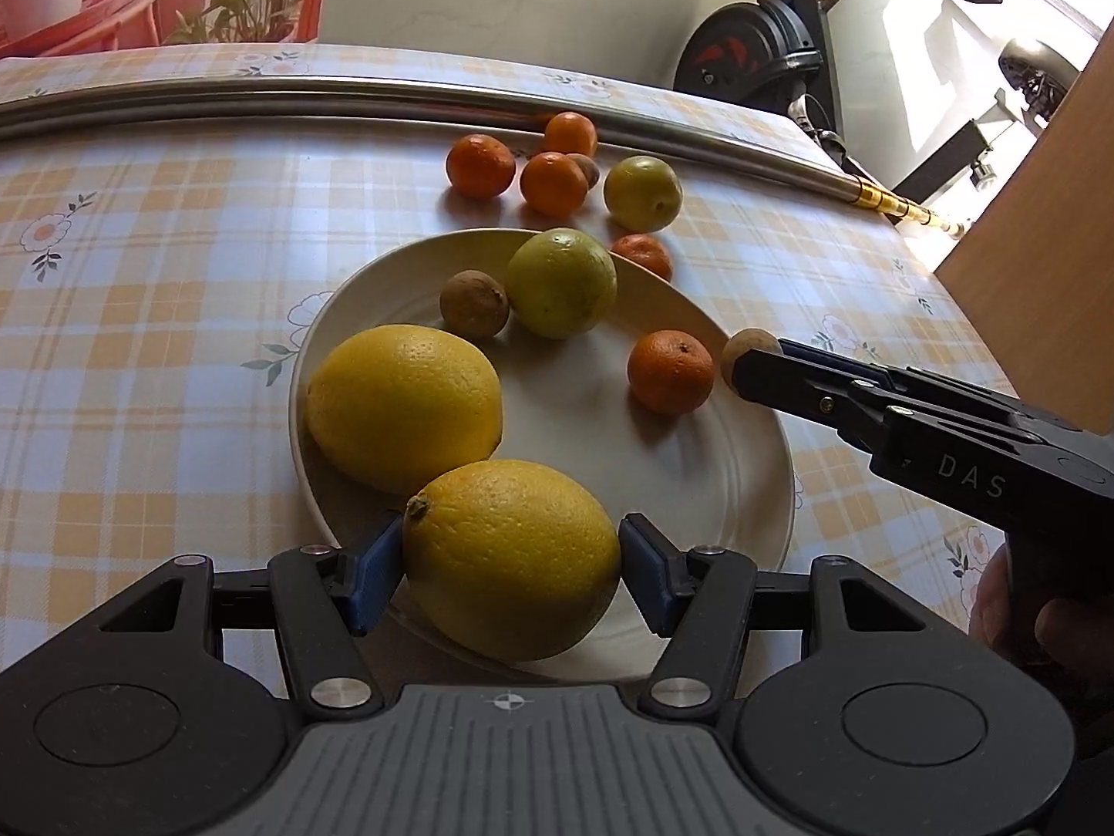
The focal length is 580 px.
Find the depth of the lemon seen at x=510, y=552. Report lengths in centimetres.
The depth is 11.9 cm.
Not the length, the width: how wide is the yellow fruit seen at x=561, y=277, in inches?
About 1.8 in across.
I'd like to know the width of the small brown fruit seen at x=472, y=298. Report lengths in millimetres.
27 mm wide.
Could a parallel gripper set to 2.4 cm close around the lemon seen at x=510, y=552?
No
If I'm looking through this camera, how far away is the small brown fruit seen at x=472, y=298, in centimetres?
About 22.6 cm from the camera.
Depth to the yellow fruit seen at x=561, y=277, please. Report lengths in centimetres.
The yellow fruit seen at x=561, y=277 sits about 22.9 cm away.
